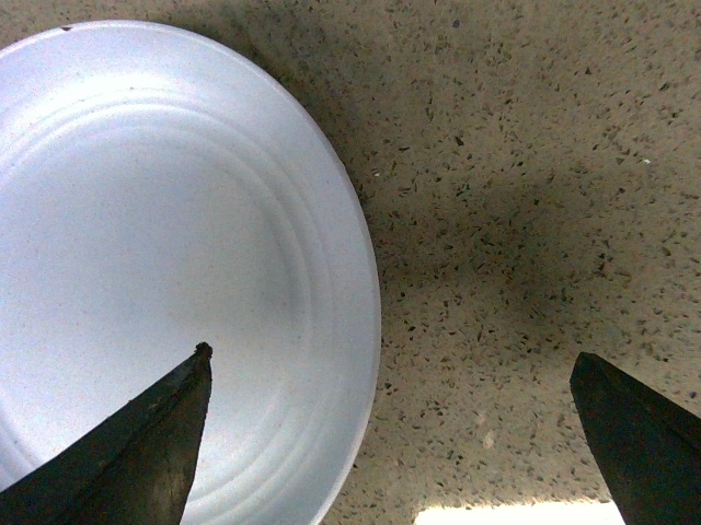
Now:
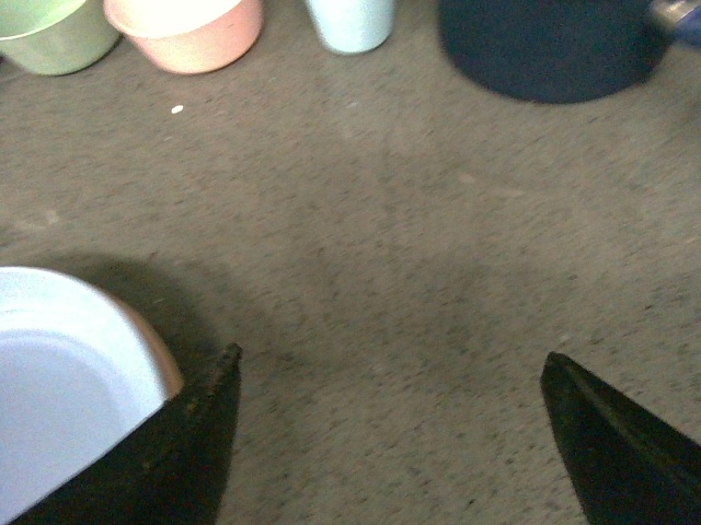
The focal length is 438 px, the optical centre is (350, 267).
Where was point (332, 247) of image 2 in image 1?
out of view
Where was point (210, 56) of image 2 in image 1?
out of view
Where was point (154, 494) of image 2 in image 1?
on the gripper
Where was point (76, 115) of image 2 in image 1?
out of view
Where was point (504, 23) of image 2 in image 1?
out of view
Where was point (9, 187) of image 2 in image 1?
out of view
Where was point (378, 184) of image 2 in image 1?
out of view
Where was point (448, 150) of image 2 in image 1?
out of view
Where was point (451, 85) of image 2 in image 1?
out of view
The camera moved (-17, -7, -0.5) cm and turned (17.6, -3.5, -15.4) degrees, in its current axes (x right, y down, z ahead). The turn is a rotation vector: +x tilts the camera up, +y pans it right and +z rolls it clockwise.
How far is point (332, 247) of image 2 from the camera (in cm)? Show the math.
In image 1: out of view, so can't triangulate
Depth ≈ 25.7 cm
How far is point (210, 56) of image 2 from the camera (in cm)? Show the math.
In image 1: out of view, so can't triangulate
Depth ≈ 33.2 cm
